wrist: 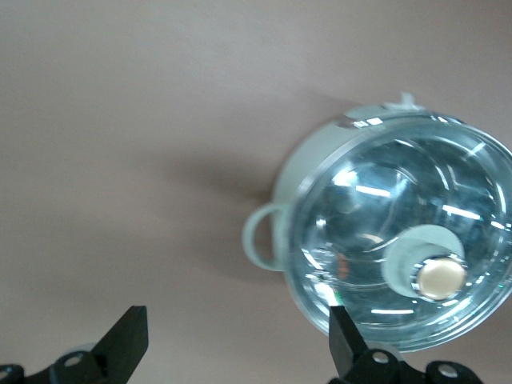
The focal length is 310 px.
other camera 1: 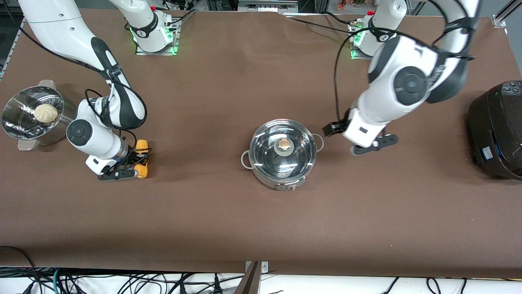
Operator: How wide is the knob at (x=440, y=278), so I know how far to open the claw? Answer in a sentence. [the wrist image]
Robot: I'd say 4.2 cm.
